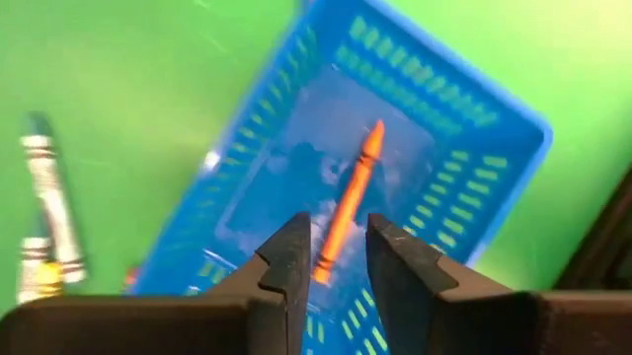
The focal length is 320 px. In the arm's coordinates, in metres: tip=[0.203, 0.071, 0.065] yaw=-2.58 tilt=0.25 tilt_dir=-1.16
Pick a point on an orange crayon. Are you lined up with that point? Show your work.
Orange crayon: at (352, 192)
Spot straight below the gripper: (329, 193)
Error right in the picture ≈ 0.012 m
Error up in the picture ≈ 0.001 m
Picture right, in the arm's axes = (cos(yaw), sin(yaw)) = (cos(-2.58), sin(-2.58)) = (-0.846, -0.533)
Picture up, in the arm's axes = (-sin(yaw), cos(yaw)) = (0.533, -0.846)
Move = error right * picture right + error up * picture up = 0.012 * (-0.846, -0.533) + 0.001 * (0.533, -0.846) = (-0.010, -0.007) m
Goal = tip + move = (0.203, 0.071) + (-0.010, -0.007) = (0.193, 0.064) m
Length of the move = sqrt((-0.010)^2 + (-0.007)^2) = 0.012 m
Lined up (within 0.02 m)? 0.012 < 0.02, so yes
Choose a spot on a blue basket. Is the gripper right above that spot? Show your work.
Blue basket: at (434, 128)
Spot straight below the gripper: (329, 193)
Error right in the picture ≈ 0.057 m
Error up in the picture ≈ 0.035 m
Picture right, in the arm's axes = (cos(yaw), sin(yaw)) = (cos(-2.58), sin(-2.58)) = (-0.846, -0.533)
Picture up, in the arm's axes = (-sin(yaw), cos(yaw)) = (0.533, -0.846)
Move = error right * picture right + error up * picture up = 0.057 * (-0.846, -0.533) + 0.035 * (0.533, -0.846) = (-0.030, -0.060) m
Goal = tip + move = (0.203, 0.071) + (-0.030, -0.060) = (0.173, 0.011) m
Length of the move = sqrt((-0.030)^2 + (-0.060)^2) = 0.067 m
Lined up (within 0.02 m)? 0.067 >= 0.02, so no
